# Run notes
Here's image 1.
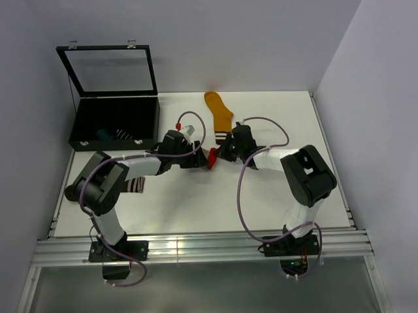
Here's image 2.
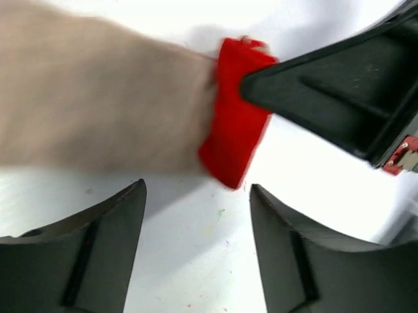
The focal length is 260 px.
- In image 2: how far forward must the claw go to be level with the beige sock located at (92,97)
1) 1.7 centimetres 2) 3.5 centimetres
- 2
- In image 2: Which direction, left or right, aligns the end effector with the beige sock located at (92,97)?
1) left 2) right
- 1
